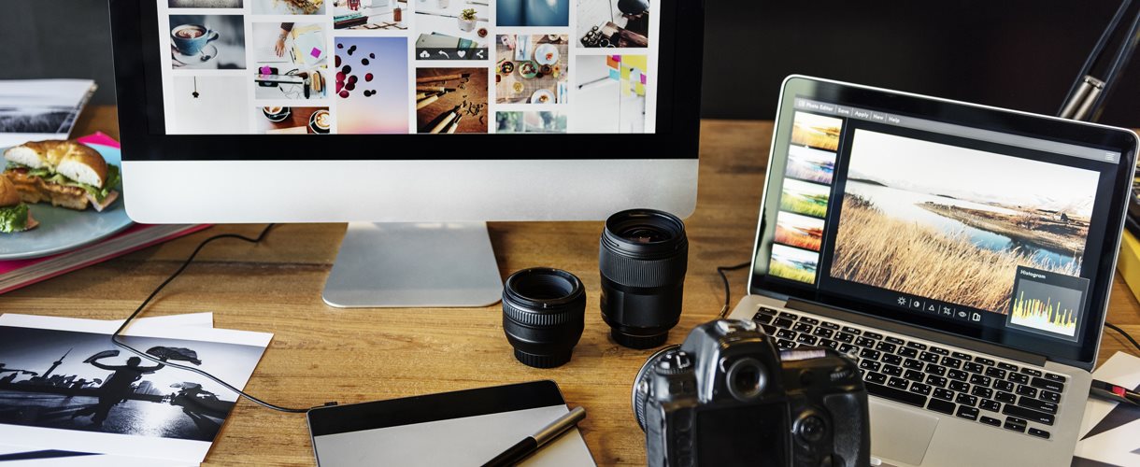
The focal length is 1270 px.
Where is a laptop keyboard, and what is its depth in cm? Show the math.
Position in the image: (931, 373)
Edges: (752, 318), (1056, 411)
Size in pixels = sqrt((1056 - 752)**2 + (411 - 318)**2) = 318 px
Physical size ~ 25.9 cm
Distance = focal length * physical size / size in pixels = 1270 * 25.9 / 318 = 103.4 cm
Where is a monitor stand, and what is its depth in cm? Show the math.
Position in the image: (415, 268)
Edges: (328, 275), (497, 265)
Size in pixels = sqrt((497 - 328)**2 + (275 - 265)**2) = 169 px
Physical size ~ 16.2 cm
Distance = focal length * physical size / size in pixels = 1270 * 16.2 / 169 = 121.7 cm
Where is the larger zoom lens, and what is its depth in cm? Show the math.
Position in the image: (642, 275)
Edges: (638, 347), (646, 209)
Size in pixels = sqrt((646 - 638)**2 + (347 - 209)**2) = 138 px
Physical size ~ 11.9 cm
Distance = focal length * physical size / size in pixels = 1270 * 11.9 / 138 = 109.5 cm
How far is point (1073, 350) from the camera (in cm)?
106.1
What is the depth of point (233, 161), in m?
1.127
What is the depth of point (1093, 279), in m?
1.053
